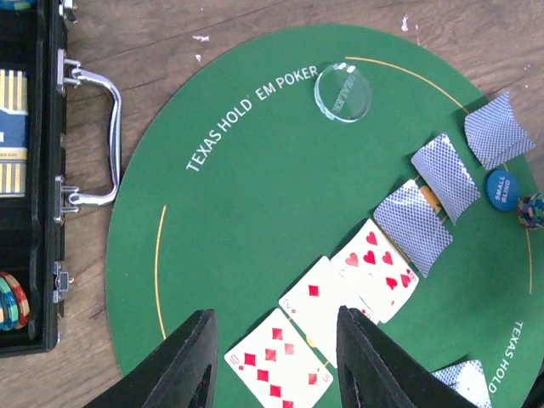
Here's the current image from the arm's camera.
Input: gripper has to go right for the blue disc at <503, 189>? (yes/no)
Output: Yes.
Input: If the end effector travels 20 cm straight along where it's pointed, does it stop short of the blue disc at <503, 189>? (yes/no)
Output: Yes.
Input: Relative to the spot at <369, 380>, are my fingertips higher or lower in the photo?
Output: Higher.
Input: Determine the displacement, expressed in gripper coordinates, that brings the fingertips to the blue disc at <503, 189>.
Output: 26.6 cm to the right, 7.1 cm down and 28.7 cm forward.
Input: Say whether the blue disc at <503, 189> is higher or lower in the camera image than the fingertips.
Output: Higher.
